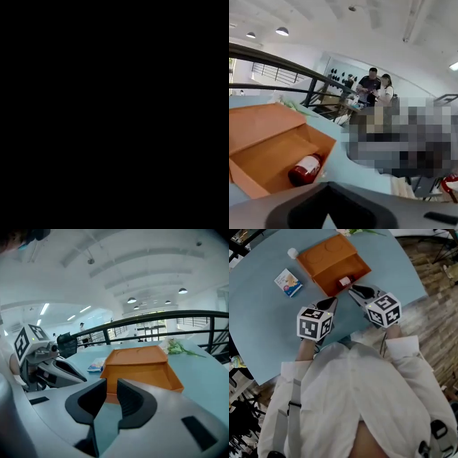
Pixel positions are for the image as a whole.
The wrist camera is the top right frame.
As far as I can tell, the small bottle at 305,169 is 0.6ft from the camera.
Relative to the camera, the point at 404,83 sits at a depth of 11.8ft.
The image puts the point at 255,189 at a depth of 0.3ft.
Looking at the point at 343,32 and the point at 382,183, the one further back is the point at 343,32.
As for the point at 369,89 and the point at 330,90, the farther away is the point at 330,90.
Relative to the camera, the point at 376,143 sits at a depth of 0.4ft.
